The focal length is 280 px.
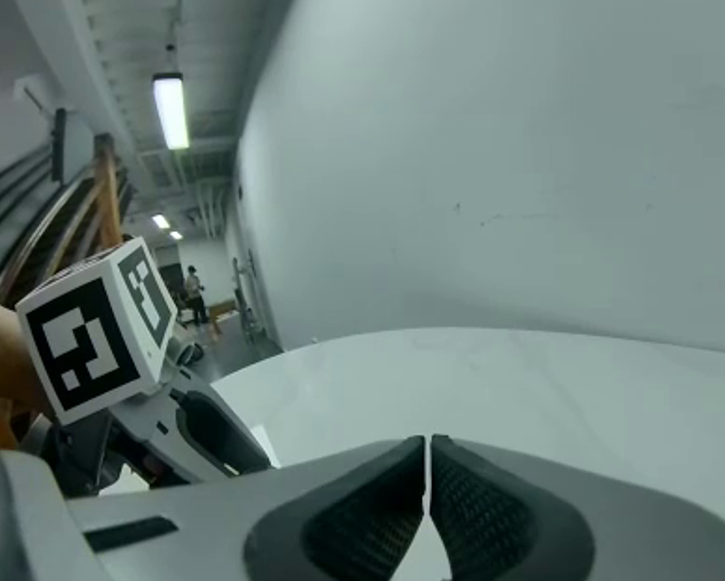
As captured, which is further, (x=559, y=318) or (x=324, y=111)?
(x=324, y=111)

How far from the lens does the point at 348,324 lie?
3.636 feet

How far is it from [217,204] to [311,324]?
137.23 inches

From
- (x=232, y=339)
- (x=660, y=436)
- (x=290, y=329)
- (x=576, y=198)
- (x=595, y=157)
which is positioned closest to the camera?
(x=660, y=436)

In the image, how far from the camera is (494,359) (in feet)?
1.091

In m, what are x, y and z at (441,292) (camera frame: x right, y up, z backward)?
(0.167, -0.004, -0.582)

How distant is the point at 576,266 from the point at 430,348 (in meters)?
0.247

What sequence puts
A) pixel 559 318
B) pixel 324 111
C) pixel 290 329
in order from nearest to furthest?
pixel 559 318 < pixel 324 111 < pixel 290 329

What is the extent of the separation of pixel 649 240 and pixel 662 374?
15.9 centimetres

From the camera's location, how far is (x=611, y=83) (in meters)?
0.209

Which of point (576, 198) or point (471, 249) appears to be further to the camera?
point (471, 249)

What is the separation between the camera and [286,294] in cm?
198.0

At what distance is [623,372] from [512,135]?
14.22 inches

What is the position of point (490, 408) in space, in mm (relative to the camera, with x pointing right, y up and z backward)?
(121, -117, -244)

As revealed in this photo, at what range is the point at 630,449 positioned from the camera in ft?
0.430

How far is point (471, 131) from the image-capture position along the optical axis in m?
0.419

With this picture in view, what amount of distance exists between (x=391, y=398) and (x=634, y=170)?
0.398 m

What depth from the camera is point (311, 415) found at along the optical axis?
1.050 ft

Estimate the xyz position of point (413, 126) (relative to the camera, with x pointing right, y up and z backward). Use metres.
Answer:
(0.095, 0.347, -0.542)

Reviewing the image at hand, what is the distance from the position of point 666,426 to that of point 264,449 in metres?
0.372

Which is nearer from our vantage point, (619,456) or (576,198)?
(619,456)

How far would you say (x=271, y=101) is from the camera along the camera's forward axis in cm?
148.4

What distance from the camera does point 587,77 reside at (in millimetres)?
232
